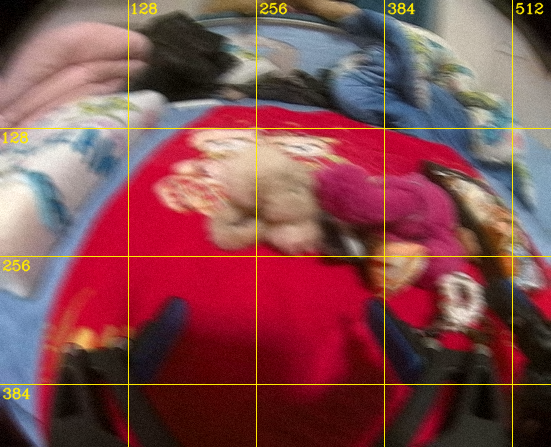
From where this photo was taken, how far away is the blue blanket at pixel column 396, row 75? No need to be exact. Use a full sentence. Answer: The depth of the blue blanket at pixel column 396, row 75 is 53 cm.
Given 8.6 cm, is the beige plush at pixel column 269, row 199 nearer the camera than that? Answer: no
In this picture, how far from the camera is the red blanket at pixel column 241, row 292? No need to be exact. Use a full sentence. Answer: The red blanket at pixel column 241, row 292 appears at a camera distance of 14 cm.
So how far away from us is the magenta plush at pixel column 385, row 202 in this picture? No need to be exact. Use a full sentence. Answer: The camera is separated from the magenta plush at pixel column 385, row 202 by 15 cm.
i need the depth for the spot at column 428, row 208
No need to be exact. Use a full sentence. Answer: The camera depth at the spot at column 428, row 208 is 15 cm.
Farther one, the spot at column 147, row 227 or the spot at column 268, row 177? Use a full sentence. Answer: Of the spot at column 147, row 227 and the spot at column 268, row 177, the more distant from the viewpoint is the spot at column 147, row 227.
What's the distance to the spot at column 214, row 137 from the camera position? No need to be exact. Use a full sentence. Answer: The depth of the spot at column 214, row 137 is 35 cm.
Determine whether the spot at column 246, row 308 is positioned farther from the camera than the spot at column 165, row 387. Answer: yes
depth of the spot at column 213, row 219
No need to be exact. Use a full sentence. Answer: The spot at column 213, row 219 appears at a camera distance of 16 cm.
